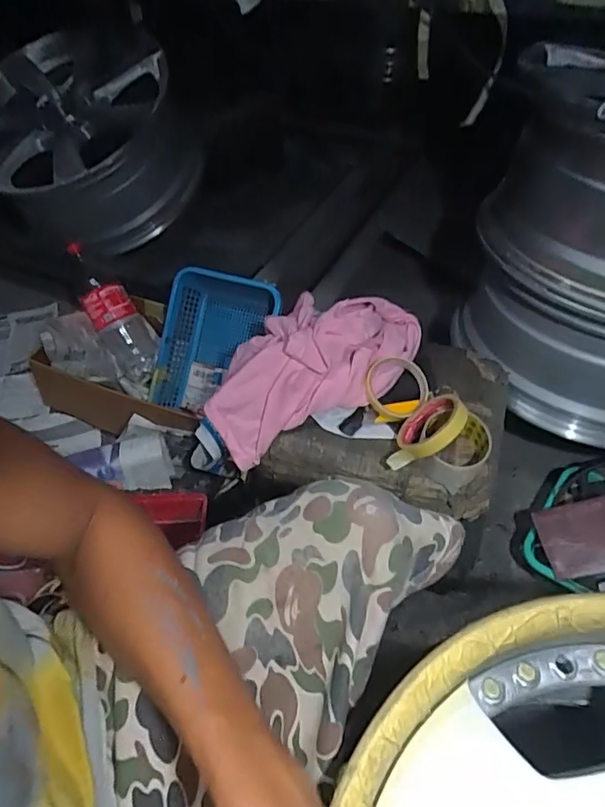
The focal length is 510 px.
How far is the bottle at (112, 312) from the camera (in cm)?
106.2
